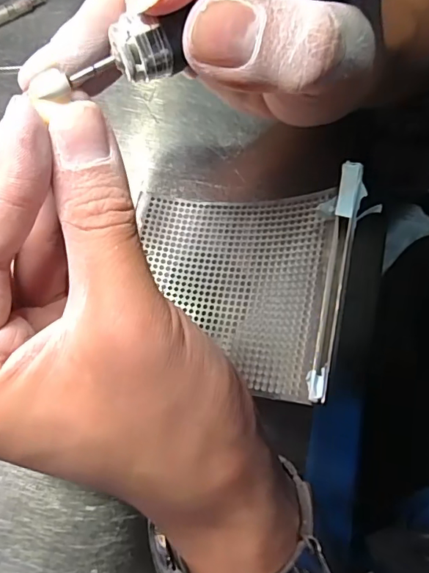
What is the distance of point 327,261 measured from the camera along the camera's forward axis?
21.6 centimetres

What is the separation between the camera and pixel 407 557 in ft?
0.658

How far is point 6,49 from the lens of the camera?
0.894 feet

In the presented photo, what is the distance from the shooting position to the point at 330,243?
0.714 ft

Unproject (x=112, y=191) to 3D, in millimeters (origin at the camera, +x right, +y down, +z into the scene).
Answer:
(-29, -26, 122)

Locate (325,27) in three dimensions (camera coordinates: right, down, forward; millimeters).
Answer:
(23, -60, 113)

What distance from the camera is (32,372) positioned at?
114mm

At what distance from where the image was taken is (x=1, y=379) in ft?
0.365

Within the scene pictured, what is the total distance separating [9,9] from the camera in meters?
0.272

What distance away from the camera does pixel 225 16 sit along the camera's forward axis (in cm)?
11.0

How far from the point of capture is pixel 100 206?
0.119 metres

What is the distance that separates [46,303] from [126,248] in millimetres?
44

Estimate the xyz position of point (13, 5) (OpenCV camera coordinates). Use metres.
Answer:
(-0.128, -0.176, 0.273)
